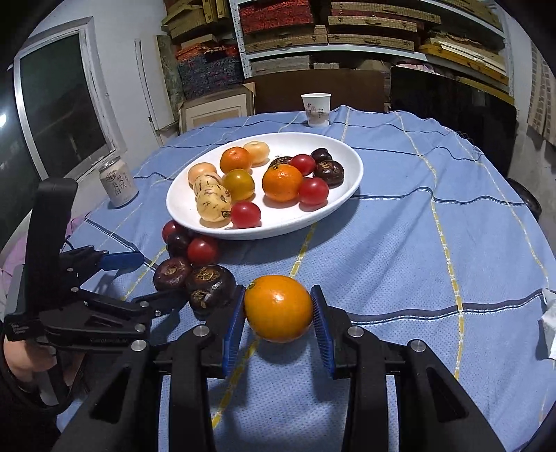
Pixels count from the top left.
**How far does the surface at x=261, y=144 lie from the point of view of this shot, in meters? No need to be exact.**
0.31

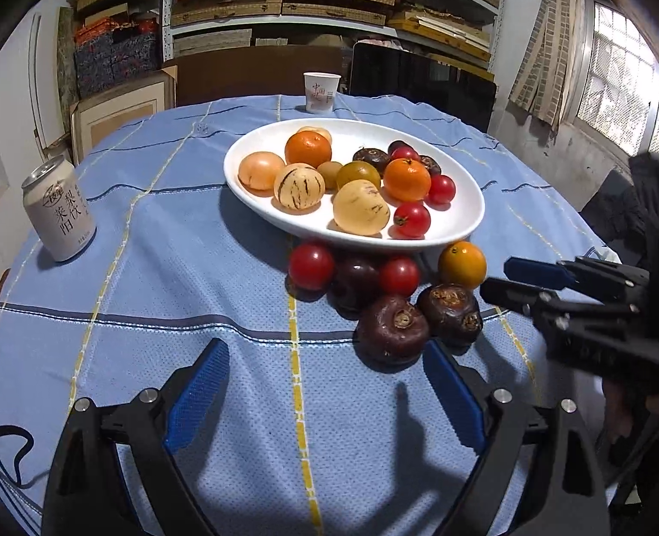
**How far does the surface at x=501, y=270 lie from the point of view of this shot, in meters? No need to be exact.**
0.21

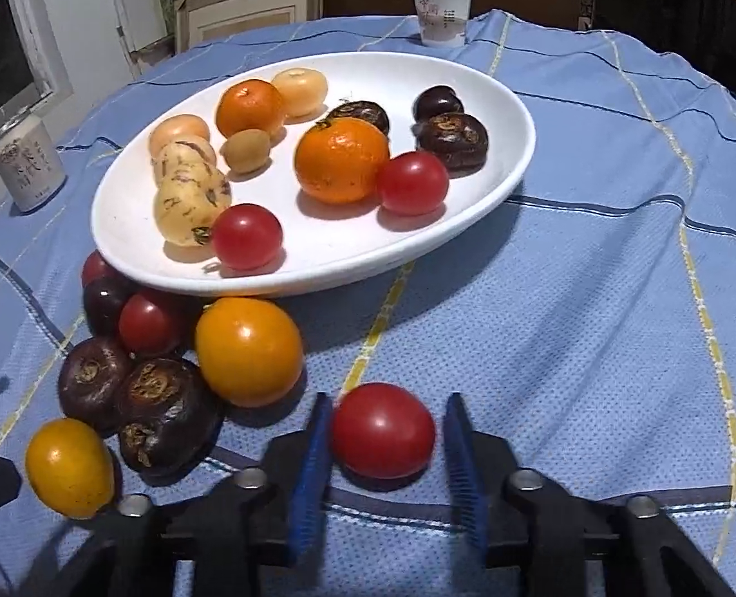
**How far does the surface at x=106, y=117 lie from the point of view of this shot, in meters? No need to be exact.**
0.38

